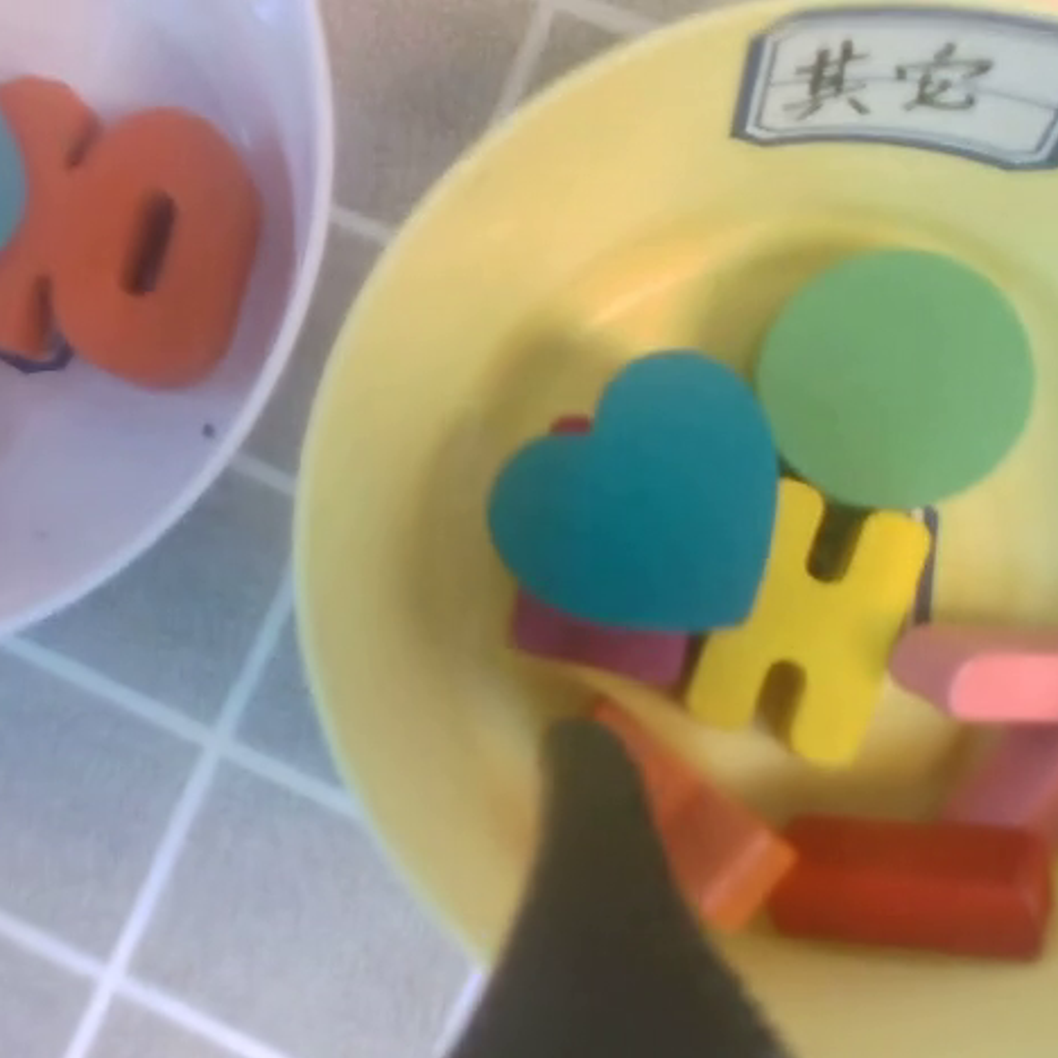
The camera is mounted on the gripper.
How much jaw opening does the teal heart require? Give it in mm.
33 millimetres
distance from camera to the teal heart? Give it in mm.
168 millimetres
